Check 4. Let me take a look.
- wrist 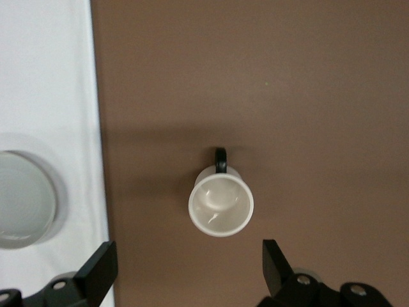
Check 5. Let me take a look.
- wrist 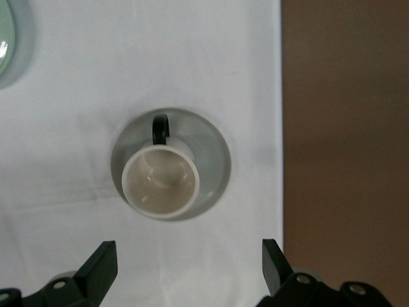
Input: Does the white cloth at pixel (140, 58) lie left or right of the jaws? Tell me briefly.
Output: Confirmed: left.
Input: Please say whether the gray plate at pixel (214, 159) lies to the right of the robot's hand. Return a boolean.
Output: True
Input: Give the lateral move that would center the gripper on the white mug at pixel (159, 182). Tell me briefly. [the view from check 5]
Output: Maybe 60 millimetres left.
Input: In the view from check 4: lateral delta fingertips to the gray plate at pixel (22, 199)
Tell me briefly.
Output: Around 323 millimetres left.
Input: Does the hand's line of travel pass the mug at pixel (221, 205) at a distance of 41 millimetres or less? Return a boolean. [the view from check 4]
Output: False
